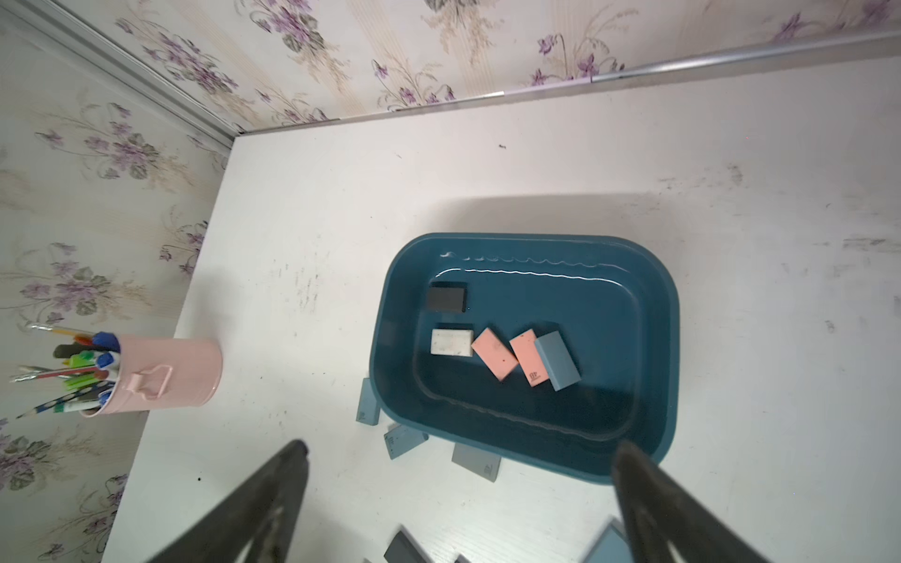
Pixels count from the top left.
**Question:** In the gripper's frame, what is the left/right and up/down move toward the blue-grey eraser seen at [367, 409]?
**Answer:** 3.9 in to the left; 7.5 in down

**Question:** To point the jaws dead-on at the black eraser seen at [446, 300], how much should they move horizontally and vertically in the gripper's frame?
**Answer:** 0.4 in to the left; 3.3 in down

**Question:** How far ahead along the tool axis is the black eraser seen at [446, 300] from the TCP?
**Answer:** 9.2 in

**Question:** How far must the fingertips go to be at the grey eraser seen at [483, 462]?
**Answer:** 9.0 in

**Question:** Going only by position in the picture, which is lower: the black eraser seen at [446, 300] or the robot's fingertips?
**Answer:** the robot's fingertips

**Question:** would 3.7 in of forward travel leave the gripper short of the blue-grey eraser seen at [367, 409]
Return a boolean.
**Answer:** true

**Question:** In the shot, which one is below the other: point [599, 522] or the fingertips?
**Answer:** point [599, 522]

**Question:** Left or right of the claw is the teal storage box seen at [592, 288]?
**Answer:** right

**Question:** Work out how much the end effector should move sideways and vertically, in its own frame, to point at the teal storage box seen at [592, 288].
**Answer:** 5.0 in to the right; 2.0 in down

